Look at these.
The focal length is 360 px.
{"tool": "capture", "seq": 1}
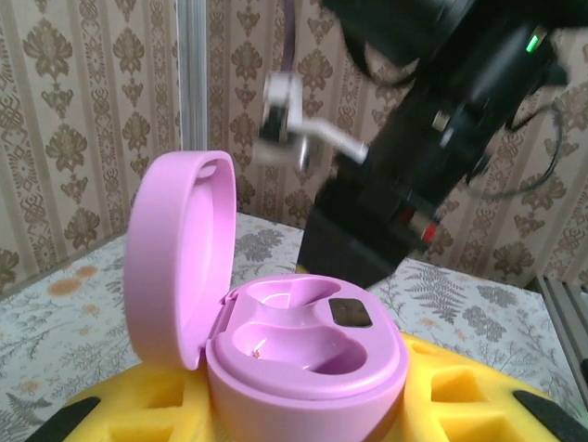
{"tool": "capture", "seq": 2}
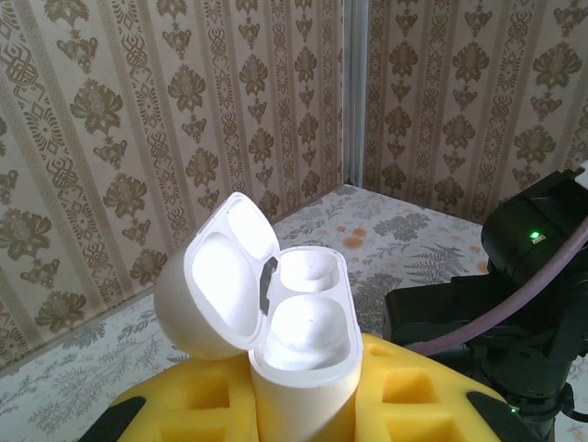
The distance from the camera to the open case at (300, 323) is 7 cm.
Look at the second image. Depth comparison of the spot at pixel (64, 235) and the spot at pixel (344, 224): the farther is the spot at pixel (344, 224).
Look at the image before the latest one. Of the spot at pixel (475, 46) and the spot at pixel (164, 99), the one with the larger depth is the spot at pixel (164, 99).
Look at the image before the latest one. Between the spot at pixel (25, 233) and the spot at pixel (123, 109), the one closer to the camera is the spot at pixel (25, 233).
